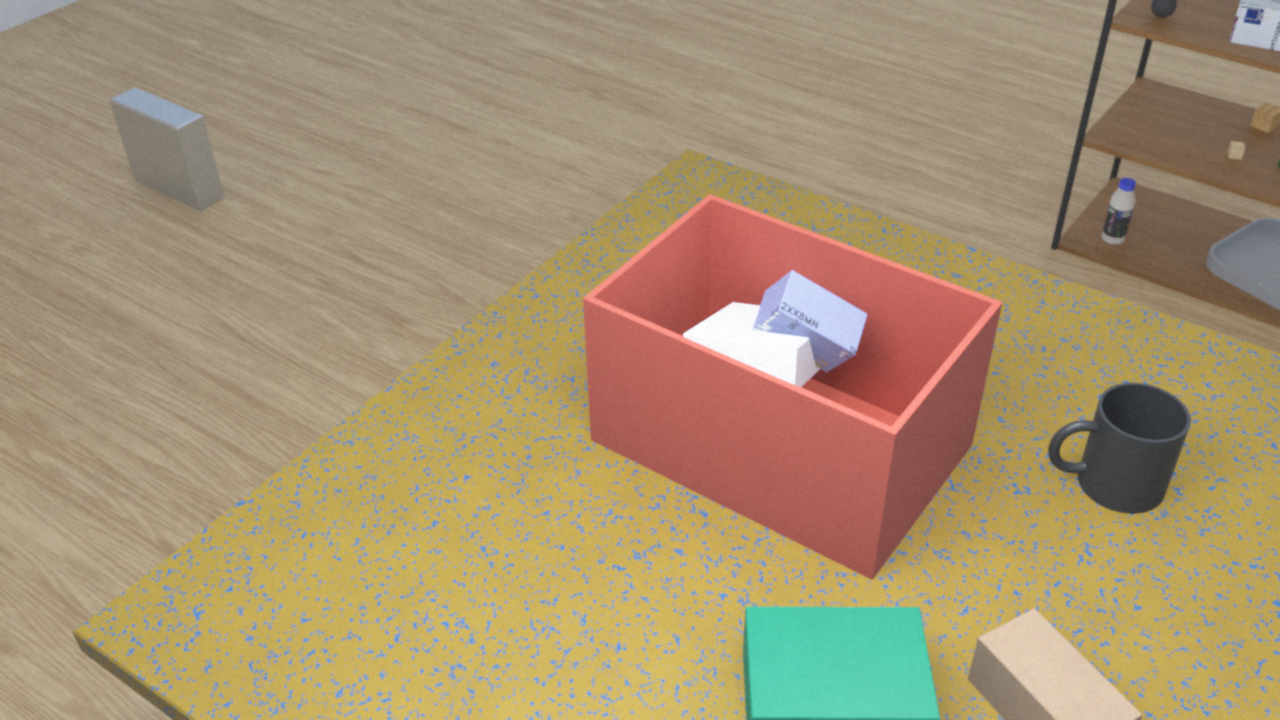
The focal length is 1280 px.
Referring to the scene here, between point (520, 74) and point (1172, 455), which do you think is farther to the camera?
point (520, 74)

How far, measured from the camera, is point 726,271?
1.27m

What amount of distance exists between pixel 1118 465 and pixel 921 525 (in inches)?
6.93

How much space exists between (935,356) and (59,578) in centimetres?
144.8

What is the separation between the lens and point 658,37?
10.919 feet

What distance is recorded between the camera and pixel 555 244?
103.20 inches

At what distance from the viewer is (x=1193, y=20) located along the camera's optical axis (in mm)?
2268

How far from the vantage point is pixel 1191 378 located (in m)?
1.27

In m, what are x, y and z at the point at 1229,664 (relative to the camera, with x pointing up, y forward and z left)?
(-0.241, 1.012, -0.467)

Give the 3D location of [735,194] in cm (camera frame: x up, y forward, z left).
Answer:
(19.9, 154.0, -11.5)

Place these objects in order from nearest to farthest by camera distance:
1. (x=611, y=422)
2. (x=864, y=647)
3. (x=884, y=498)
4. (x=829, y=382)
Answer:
(x=864, y=647), (x=884, y=498), (x=611, y=422), (x=829, y=382)

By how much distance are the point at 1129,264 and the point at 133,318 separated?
6.371 ft

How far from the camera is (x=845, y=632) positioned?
3.172 feet

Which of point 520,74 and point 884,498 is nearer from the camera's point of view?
point 884,498

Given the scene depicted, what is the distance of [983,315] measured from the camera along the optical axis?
3.550 ft

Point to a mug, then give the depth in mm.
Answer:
(1123, 457), 1100 mm

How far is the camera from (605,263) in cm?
143.7

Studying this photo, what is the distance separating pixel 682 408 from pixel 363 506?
0.30m
